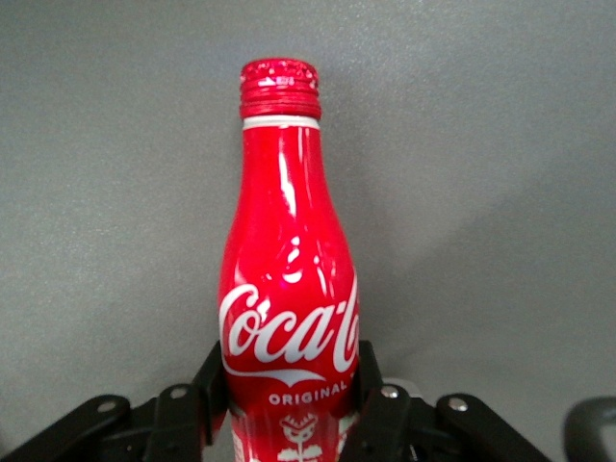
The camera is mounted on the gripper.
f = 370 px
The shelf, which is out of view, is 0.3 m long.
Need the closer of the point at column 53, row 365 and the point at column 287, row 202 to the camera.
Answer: the point at column 287, row 202
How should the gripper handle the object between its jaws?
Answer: Hold it firmly but gently around the body and keep it upright, so it doesn't slip, dent or get shaken.
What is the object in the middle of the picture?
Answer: It is a red Coca-Cola bottle with a red cap.
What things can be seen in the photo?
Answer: There is a red Coca-Cola bottle, black gripper jaws, a plain grey surface behind them, and part of a dark curved object at the lower right.
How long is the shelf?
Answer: The shelf is 0.3 m long.
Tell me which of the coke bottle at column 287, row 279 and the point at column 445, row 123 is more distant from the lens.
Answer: the point at column 445, row 123
